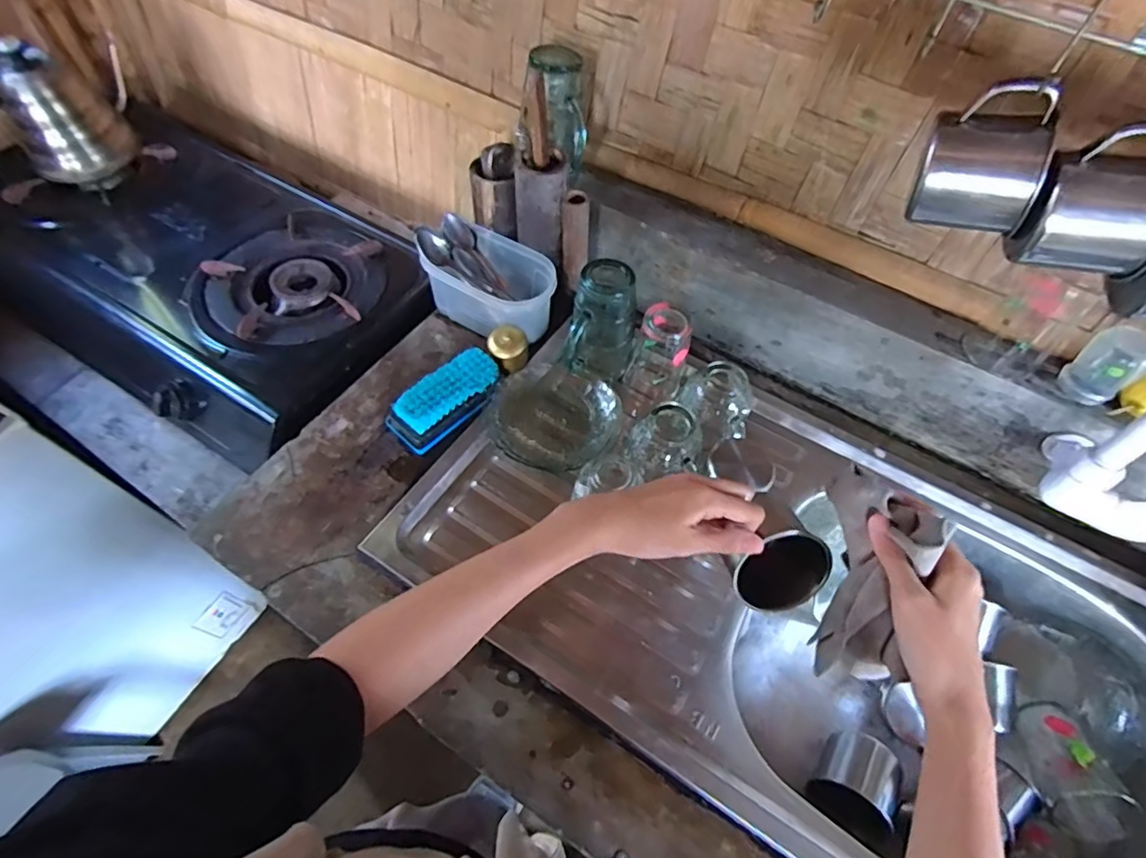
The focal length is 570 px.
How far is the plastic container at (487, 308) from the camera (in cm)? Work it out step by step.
Edges: (417, 252), (550, 312)
Physical span across the line of sight ≈ 17.9 cm
Apparent span = sqrt((550 - 417)^2 + (312 - 252)^2) = 146 px
Depth = focal length * physical span / apparent span = 570 * 17.9 / 146 = 69.9 cm
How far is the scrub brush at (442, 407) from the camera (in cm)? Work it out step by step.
Edges: (396, 437), (495, 361)
Physical span across the line of sight ≈ 13.7 cm
Apparent span = sqrt((495 - 396)^2 + (437 - 361)^2) = 125 px
Depth = focal length * physical span / apparent span = 570 * 13.7 / 125 = 62.5 cm
